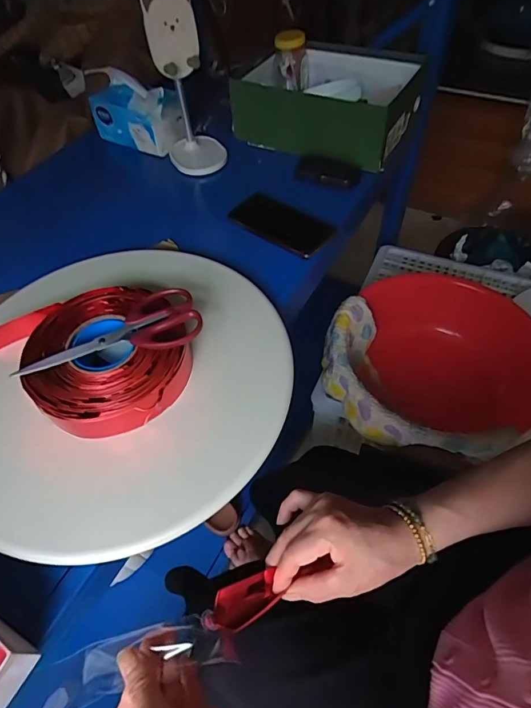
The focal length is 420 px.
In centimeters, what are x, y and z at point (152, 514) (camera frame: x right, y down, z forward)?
(-10.9, 15.5, 40.4)

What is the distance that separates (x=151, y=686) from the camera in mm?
277

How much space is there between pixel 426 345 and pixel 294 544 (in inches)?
21.06

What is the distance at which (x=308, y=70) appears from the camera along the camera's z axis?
2.953 ft

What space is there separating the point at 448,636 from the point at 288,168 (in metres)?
0.75

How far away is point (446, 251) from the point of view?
119.1 centimetres

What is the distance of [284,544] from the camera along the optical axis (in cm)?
34.7

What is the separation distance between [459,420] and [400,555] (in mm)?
433

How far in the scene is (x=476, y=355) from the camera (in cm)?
73.8

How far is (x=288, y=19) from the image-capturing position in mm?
1480

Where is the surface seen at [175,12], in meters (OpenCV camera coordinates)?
(-0.138, -0.519, 0.651)

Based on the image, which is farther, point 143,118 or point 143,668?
point 143,118

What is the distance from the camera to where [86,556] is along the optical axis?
0.38 m

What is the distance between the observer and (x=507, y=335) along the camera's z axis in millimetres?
717

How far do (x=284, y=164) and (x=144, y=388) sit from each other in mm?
569

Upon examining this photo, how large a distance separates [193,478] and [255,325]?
7.96 inches

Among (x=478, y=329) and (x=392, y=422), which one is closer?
(x=392, y=422)

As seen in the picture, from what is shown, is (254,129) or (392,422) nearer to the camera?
(392,422)

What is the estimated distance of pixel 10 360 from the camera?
20.14 inches

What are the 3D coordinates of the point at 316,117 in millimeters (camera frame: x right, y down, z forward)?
(87, -400, 726)

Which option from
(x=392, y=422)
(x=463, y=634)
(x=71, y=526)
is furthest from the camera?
(x=392, y=422)

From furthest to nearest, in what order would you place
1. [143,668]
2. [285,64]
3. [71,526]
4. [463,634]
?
[285,64] → [71,526] → [463,634] → [143,668]

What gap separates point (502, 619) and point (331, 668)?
19.7 centimetres
